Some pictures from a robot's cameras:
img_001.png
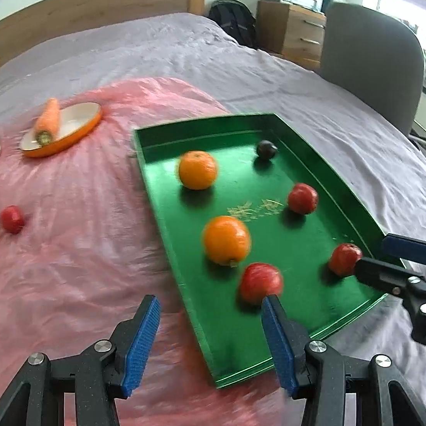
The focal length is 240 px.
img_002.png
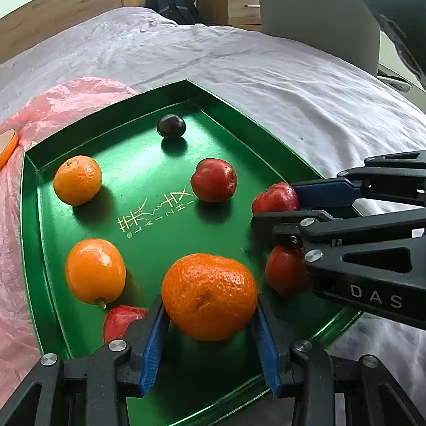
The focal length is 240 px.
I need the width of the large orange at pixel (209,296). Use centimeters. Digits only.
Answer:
4.3
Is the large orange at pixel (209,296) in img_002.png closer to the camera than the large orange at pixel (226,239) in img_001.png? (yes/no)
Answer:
Yes.
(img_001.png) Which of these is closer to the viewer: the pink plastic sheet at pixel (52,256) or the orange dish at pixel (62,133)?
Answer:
pink plastic sheet
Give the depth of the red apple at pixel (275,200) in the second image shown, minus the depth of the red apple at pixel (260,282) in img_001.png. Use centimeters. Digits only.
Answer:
-3.2
